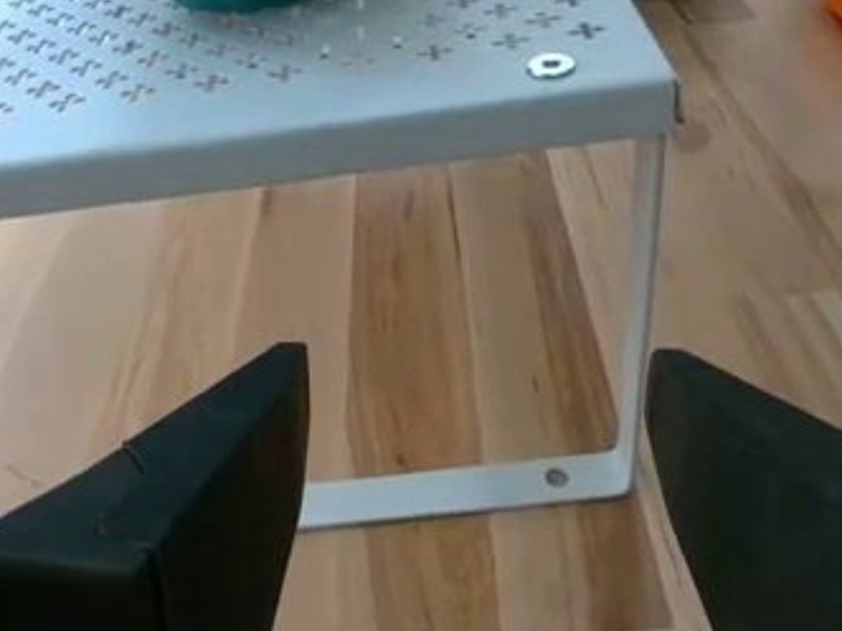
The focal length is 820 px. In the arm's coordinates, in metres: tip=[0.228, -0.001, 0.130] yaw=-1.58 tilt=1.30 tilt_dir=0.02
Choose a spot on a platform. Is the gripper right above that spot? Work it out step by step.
Platform: at (237, 39)
Spot straight below the gripper: below the picture
Error right in the picture ≈ -0.051 m
Error up in the picture ≈ 0.105 m
Picture right, in the arm's axes = (cos(yaw), sin(yaw)) = (cos(-1.58), sin(-1.58)) = (-0.009, -1.000)
Picture up, in the arm's axes = (-sin(yaw), cos(yaw)) = (1.000, -0.009)
Move = error right × picture right + error up × picture up = -0.051 × (-0.009, -1.000) + 0.105 × (1.000, -0.009) = (0.105, 0.050) m
Goal = tip + move = (0.228, -0.001) + (0.105, 0.050) = (0.333, 0.049) m
Length of the move = √(0.105² + 0.050²) = 0.116 m
Lined up (within 0.02 m)? 0.116 ≥ 0.02, so no
